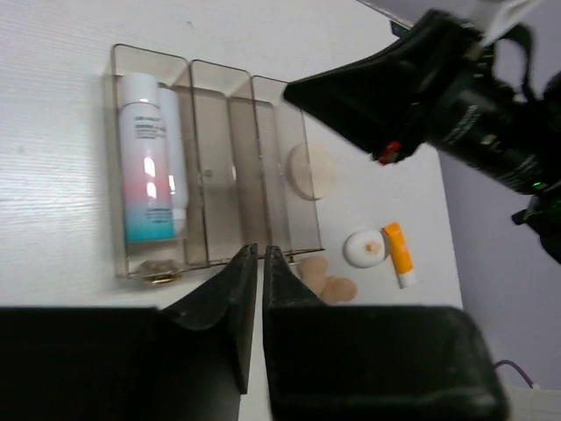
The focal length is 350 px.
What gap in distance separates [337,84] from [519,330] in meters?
0.75

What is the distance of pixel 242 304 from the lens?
8.8 centimetres

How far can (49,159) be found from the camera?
1.092ft

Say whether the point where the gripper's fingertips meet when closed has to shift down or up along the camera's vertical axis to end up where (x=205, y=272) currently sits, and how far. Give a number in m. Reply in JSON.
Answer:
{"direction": "down", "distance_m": 0.053}

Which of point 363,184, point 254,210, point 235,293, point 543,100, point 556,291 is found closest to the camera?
point 235,293

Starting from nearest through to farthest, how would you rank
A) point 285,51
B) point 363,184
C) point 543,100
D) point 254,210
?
point 543,100 → point 254,210 → point 285,51 → point 363,184

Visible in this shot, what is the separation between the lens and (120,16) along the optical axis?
1.290 feet

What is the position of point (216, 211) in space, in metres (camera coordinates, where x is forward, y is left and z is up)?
(0.431, 0.072, 0.003)

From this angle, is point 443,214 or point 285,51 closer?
point 285,51

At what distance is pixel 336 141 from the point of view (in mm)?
582

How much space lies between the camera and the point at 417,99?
0.23m

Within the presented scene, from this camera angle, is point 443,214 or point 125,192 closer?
point 125,192

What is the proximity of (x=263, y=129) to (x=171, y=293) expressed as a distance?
0.26 metres

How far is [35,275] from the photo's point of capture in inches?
12.35

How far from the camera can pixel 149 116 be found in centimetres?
31.6

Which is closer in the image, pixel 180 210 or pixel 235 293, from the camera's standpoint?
pixel 235 293

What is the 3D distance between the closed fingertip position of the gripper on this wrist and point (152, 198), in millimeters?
192

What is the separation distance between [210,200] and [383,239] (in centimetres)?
34.1

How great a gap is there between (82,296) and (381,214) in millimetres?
490

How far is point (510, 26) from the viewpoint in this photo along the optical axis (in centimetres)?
21.6

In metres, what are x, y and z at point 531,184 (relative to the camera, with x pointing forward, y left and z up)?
(0.249, -0.189, 0.021)

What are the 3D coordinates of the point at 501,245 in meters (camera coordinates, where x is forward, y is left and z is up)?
(0.735, -0.491, -0.067)

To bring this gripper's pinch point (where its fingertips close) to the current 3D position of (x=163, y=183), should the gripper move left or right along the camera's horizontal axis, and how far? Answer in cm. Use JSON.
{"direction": "left", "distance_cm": 9.8}

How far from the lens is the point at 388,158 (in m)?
0.25

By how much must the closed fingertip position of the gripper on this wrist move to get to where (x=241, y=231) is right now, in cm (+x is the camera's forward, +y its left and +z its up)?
(29.8, 3.7, -0.5)

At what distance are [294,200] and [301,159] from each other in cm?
6.2

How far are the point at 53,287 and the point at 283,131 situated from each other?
35.3 cm
